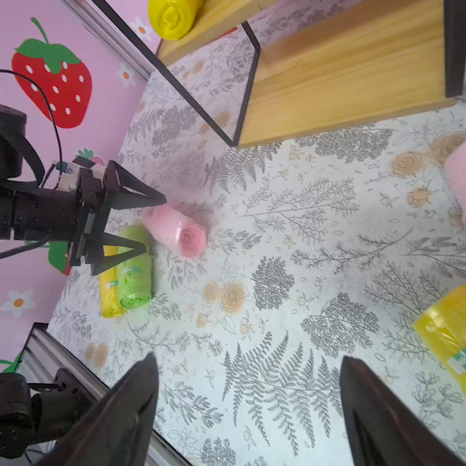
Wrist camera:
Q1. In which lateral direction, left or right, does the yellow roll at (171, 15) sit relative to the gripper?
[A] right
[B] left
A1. B

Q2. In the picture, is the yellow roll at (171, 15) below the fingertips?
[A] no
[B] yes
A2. A

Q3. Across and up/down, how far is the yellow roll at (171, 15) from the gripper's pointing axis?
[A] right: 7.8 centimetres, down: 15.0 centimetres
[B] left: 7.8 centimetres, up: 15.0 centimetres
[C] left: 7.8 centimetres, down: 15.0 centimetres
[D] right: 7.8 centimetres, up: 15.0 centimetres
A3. B

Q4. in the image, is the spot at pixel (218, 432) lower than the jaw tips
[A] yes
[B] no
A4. A

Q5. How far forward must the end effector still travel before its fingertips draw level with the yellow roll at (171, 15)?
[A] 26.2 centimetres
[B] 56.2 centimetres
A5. A

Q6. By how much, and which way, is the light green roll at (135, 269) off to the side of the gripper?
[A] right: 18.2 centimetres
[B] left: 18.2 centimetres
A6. B

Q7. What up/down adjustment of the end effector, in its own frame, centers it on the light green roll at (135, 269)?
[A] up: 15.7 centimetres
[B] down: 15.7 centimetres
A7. B

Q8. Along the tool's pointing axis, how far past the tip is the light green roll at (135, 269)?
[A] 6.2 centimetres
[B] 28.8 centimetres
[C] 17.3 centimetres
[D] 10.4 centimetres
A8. B

